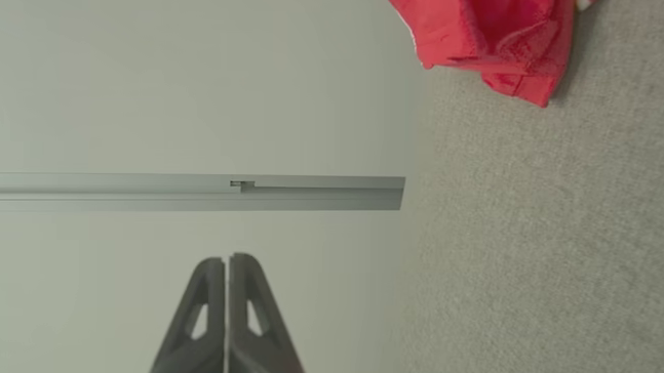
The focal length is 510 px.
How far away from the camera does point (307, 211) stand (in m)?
0.785

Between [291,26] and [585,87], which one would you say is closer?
[585,87]

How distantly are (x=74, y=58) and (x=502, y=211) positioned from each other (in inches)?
22.94

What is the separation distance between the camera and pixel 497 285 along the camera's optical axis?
10.75 inches

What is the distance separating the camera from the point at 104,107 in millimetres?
658

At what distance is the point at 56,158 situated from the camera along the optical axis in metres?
0.668

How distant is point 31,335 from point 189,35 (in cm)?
56.5

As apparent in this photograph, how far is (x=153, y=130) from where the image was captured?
0.684 metres

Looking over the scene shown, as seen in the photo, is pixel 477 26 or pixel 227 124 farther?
pixel 227 124

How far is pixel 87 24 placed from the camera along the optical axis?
61.9 centimetres

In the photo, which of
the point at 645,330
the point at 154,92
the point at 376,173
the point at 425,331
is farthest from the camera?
the point at 376,173

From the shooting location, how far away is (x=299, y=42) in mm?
685

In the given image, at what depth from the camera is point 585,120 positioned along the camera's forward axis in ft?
0.727

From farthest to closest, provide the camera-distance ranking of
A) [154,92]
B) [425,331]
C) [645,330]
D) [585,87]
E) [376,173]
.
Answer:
[376,173] → [154,92] → [425,331] → [585,87] → [645,330]

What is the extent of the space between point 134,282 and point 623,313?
0.714m

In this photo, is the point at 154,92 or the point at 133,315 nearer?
the point at 154,92

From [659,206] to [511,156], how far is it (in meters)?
0.091

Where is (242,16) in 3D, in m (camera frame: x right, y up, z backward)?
(-0.117, 0.220, -0.658)

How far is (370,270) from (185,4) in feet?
1.604

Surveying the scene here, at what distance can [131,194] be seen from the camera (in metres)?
0.715

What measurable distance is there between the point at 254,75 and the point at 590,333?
0.560m

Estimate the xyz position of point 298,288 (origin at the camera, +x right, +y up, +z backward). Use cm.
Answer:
(-5.7, -16.7, -82.7)

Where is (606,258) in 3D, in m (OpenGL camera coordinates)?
(0.096, -0.027, -0.204)
